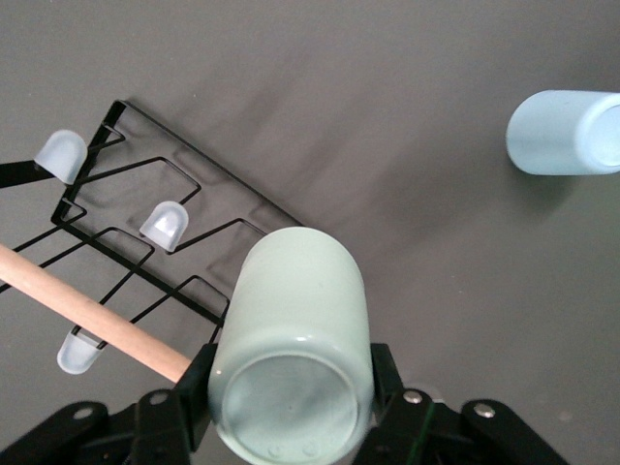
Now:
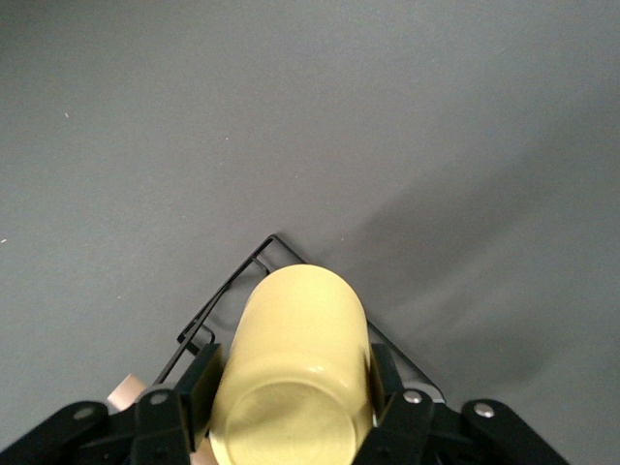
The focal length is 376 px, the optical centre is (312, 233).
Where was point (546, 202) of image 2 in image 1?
[395, 27]
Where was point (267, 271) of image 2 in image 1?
[125, 139]
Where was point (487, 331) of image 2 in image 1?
[360, 173]
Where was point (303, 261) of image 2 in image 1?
[163, 126]
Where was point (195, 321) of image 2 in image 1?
[65, 201]
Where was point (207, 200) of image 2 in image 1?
[49, 73]
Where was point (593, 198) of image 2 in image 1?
[442, 15]
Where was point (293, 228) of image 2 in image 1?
[142, 91]
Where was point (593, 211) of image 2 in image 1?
[445, 30]
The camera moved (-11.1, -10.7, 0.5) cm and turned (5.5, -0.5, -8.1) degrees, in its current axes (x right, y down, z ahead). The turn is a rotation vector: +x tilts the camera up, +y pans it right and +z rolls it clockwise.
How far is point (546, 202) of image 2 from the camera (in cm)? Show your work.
Same point in image 1: (395, 27)
Lens distortion: small
Without the rotation = (395, 27) rotated by (-5.5, 0.5, 8.1) degrees = (419, 84)
Disparity in x = 419 - 546 = -127 px
Pixels from centre = 419 - 312 = 107 px
Depth = (focal length × move right - pixels from centre × move ahead) / disparity = (376 × (-11.1) - 107 × 0.5) / (-127) = (-4173.6 - 53.5) / (-127) = -4227.1 / (-127) = 33.3 cm
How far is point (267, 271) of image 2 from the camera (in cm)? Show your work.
Same point in image 1: (125, 139)
Lens distortion: small
Without the rotation = (125, 139) rotated by (-5.5, 0.5, 8.1) degrees = (145, 152)
Disparity in x = 145 - 267 = -122 px
Pixels from centre = 145 - 312 = -167 px
Depth = (focal length × move right - pixels from centre × move ahead) / disparity = (376 × (-11.1) - (-167) × 0.5) / (-122) = (-4173.6 - (-83.5)) / (-122) = -4090.1 / (-122) = 33.5 cm
